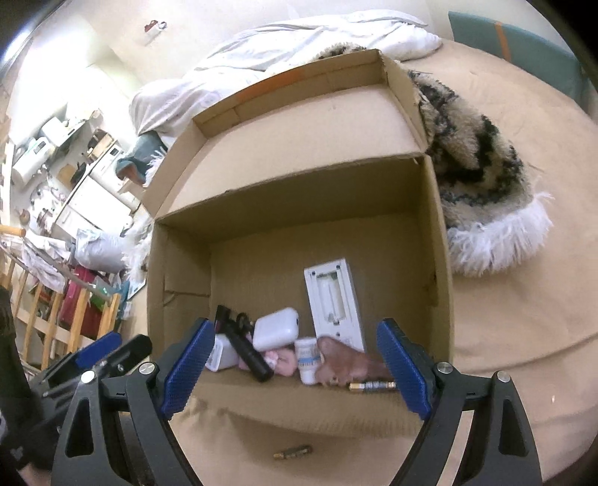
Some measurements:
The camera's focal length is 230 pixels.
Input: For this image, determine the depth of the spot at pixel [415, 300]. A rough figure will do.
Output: About 20 cm
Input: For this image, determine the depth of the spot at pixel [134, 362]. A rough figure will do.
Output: About 13 cm
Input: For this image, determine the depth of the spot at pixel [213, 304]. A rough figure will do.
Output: About 30 cm
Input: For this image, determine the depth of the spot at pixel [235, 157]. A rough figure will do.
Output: About 22 cm
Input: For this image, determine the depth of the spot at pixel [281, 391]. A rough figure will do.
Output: About 19 cm
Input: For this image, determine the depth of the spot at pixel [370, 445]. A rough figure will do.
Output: About 16 cm
